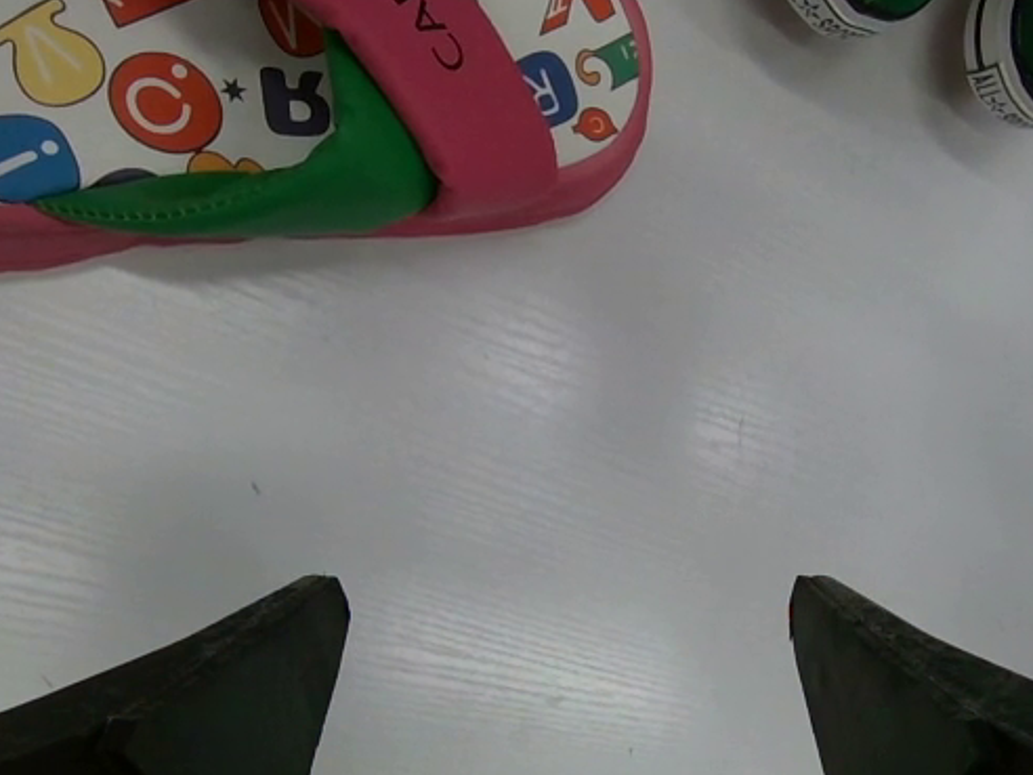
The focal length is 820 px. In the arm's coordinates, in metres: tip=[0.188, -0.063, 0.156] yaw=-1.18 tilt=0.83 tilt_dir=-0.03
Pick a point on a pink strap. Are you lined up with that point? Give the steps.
Pink strap: pixel (420, 38)
Where the gripper would land if it went straight down: (404, 489)
Gap right in the picture ~ -0.008 m
Gap up in the picture ~ 0.118 m
Picture right, in the arm's axes = (cos(yaw), sin(yaw)) = (cos(-1.18), sin(-1.18)) = (0.381, -0.925)
Picture up, in the arm's axes = (-sin(yaw), cos(yaw)) = (0.925, 0.381)
Move = gap right * picture right + gap up * picture up = -0.008 * (0.381, -0.925) + 0.118 * (0.925, 0.381) = (0.106, 0.052) m
Goal = tip + move = (0.188, -0.063) + (0.106, 0.052) = (0.294, -0.011) m
Distance to move = sqrt(0.106**2 + 0.052**2) = 0.118 m
Lined up (within 0.02 m)? 0.118 >= 0.02, so no
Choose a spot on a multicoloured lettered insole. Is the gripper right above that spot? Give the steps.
Multicoloured lettered insole: pixel (72, 89)
Where the gripper would land if it went straight down: (404, 489)
Gap right in the picture ~ -0.085 m
Gap up in the picture ~ 0.111 m
Picture right, in the arm's axes = (cos(yaw), sin(yaw)) = (cos(-1.18), sin(-1.18)) = (0.381, -0.925)
Picture up, in the arm's axes = (-sin(yaw), cos(yaw)) = (0.925, 0.381)
Move = gap right * picture right + gap up * picture up = -0.085 * (0.381, -0.925) + 0.111 * (0.925, 0.381) = (0.070, 0.121) m
Goal = tip + move = (0.188, -0.063) + (0.070, 0.121) = (0.258, 0.058) m
Distance to move = sqrt(0.070**2 + 0.121**2) = 0.140 m
Lined up (within 0.02 m)? 0.140 >= 0.02, so no
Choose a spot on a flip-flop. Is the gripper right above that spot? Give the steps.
Flip-flop: pixel (99, 120)
Where the gripper would land if it went straight down: (404, 489)
Gap right in the picture ~ -0.080 m
Gap up in the picture ~ 0.104 m
Picture right, in the arm's axes = (cos(yaw), sin(yaw)) = (cos(-1.18), sin(-1.18)) = (0.381, -0.925)
Picture up, in the arm's axes = (-sin(yaw), cos(yaw)) = (0.925, 0.381)
Move = gap right * picture right + gap up * picture up = -0.080 * (0.381, -0.925) + 0.104 * (0.925, 0.381) = (0.066, 0.114) m
Goal = tip + move = (0.188, -0.063) + (0.066, 0.114) = (0.254, 0.051) m
Distance to move = sqrt(0.066**2 + 0.114**2) = 0.132 m
Lined up (within 0.02 m)? 0.132 >= 0.02, so no
